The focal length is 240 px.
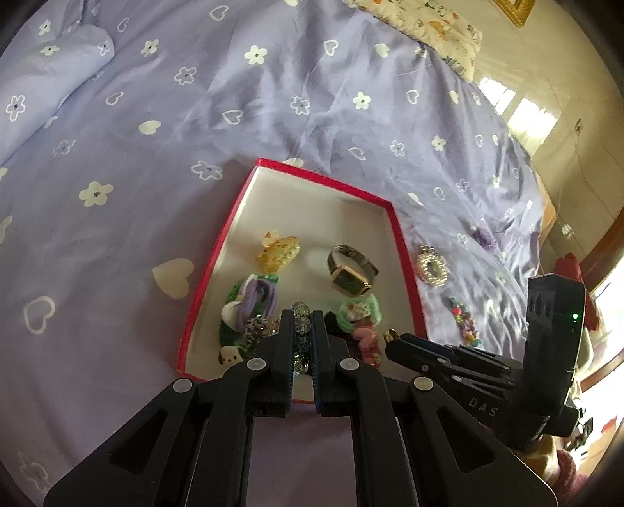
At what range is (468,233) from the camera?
47.5 cm

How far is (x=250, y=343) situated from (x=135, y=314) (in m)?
0.093

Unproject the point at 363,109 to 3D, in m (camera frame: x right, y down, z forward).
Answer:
(0.137, -0.320, 0.440)

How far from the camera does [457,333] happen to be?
0.265 m

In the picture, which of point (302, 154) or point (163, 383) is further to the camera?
point (302, 154)

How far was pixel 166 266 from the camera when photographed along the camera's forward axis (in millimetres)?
185

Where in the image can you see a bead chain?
(300, 312)

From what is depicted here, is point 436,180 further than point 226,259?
Yes

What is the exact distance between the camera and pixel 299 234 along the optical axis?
27.7 centimetres

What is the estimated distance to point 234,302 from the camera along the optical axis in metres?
0.176

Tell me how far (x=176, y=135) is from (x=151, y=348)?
30.0cm

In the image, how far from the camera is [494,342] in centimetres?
28.1

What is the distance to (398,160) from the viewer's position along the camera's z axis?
48.6 cm

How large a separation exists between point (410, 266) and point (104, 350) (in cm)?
31.4

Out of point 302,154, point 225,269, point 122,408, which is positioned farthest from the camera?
point 302,154

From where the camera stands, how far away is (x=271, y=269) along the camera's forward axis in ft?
0.735

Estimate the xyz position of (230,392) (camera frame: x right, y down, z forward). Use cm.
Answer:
(-2.1, 4.1, 6.2)

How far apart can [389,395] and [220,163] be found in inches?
12.48
